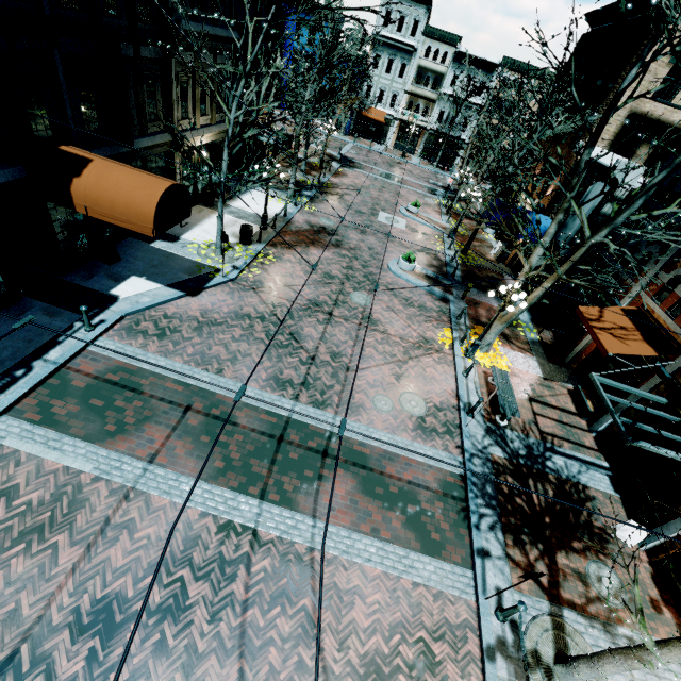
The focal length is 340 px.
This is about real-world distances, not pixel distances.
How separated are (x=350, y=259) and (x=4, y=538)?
16.2 m

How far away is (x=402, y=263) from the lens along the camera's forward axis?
18.6m

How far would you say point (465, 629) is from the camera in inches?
286

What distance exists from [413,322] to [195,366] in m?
9.42

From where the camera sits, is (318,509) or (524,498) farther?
(524,498)

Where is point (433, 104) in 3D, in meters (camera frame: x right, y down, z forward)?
(11.30, -28.60, 41.31)

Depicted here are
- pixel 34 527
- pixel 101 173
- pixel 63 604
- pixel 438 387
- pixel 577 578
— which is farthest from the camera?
pixel 438 387

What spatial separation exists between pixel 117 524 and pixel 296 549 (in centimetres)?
378

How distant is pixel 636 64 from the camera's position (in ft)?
30.8

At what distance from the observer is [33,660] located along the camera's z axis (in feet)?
17.9

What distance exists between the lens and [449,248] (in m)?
23.0

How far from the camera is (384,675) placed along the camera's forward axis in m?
6.41

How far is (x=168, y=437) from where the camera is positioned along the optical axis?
8703 millimetres

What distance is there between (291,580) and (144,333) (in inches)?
333

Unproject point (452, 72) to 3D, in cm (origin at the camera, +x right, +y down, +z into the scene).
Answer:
(1287, -3068, 3903)

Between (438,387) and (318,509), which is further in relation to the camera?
(438,387)

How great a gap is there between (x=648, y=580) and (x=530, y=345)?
967 cm

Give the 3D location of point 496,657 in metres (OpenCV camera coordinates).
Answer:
(3.18, 6.46, 6.95)

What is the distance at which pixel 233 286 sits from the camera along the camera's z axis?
1411 cm

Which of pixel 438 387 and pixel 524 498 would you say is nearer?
pixel 524 498

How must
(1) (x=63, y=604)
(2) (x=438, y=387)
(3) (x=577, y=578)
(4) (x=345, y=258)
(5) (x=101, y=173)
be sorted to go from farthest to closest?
(4) (x=345, y=258) → (2) (x=438, y=387) → (5) (x=101, y=173) → (3) (x=577, y=578) → (1) (x=63, y=604)

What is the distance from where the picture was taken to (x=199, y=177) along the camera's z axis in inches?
702

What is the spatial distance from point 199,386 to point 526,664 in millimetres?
10046
